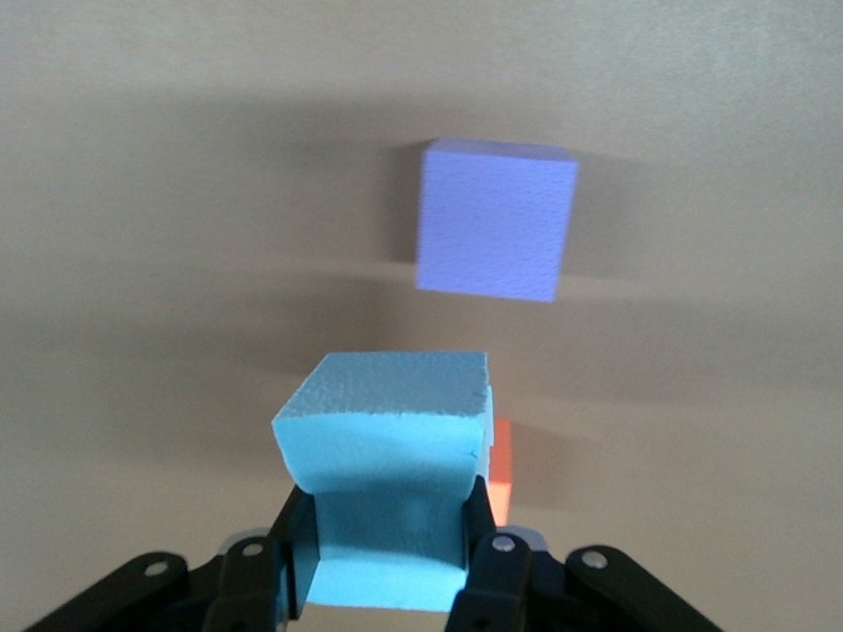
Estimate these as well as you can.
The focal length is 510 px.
To fit around the blue block at (385, 433), the fingers should spread 5.0 centimeters.
End to end, the blue block at (385, 433) spans about 8.1 centimeters.
The camera's distance to the orange block at (502, 450) comes out to 30.8 centimeters.
The purple block at (495, 198) and the blue block at (385, 433) sit about 11.4 centimeters from each other.
